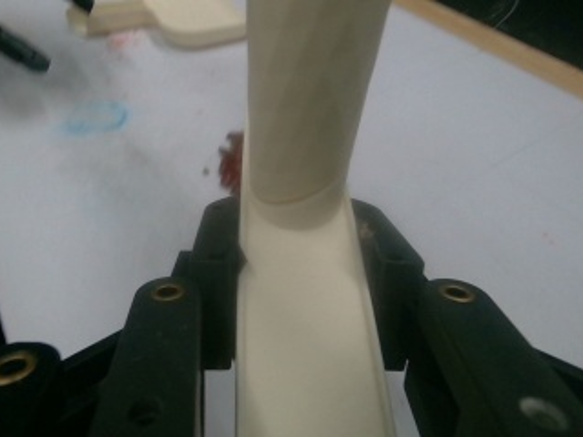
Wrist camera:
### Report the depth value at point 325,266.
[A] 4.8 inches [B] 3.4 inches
[B] 3.4 inches

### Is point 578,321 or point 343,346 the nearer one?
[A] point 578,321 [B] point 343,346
[B] point 343,346

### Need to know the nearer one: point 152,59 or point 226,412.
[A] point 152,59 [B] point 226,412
[B] point 226,412

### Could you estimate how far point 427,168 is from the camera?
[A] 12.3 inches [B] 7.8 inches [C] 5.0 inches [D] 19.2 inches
[A] 12.3 inches

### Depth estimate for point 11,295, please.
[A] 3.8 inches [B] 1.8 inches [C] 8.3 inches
[C] 8.3 inches

